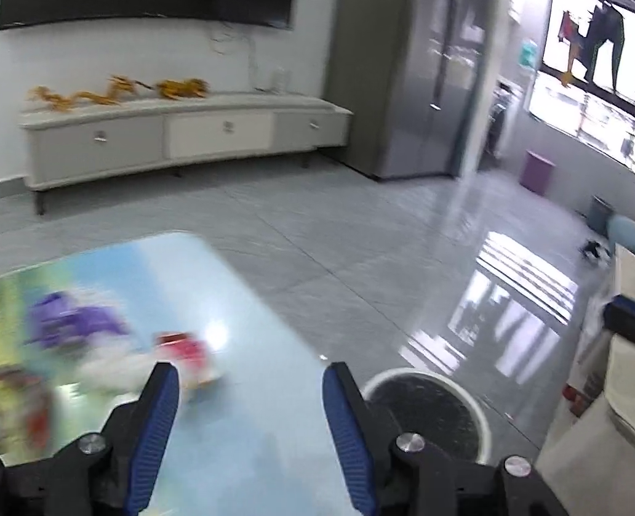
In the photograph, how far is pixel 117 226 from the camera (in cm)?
131.5

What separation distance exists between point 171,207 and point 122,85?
636 mm

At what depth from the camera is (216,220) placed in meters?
1.490

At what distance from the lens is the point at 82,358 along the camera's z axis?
287 millimetres

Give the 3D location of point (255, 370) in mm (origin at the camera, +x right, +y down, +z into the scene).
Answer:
(-55, 103, 331)

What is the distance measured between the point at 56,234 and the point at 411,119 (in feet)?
6.567

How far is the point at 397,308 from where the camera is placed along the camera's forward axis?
4.075ft

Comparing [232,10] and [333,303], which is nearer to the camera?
[333,303]

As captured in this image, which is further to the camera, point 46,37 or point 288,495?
point 46,37

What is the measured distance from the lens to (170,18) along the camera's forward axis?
1.472m

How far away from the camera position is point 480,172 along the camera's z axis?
3264 millimetres

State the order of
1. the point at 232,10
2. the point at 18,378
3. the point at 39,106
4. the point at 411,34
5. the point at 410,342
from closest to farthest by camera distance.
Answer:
the point at 18,378, the point at 410,342, the point at 39,106, the point at 232,10, the point at 411,34

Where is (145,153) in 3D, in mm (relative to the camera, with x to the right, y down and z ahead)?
(-746, -473, 1507)

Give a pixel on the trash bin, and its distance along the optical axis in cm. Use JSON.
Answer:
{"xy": [429, 411], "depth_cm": 65.6}

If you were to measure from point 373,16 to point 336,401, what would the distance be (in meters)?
2.359

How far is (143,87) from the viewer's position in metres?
1.527

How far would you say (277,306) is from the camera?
112.0cm

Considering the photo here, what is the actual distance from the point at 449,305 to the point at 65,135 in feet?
5.296
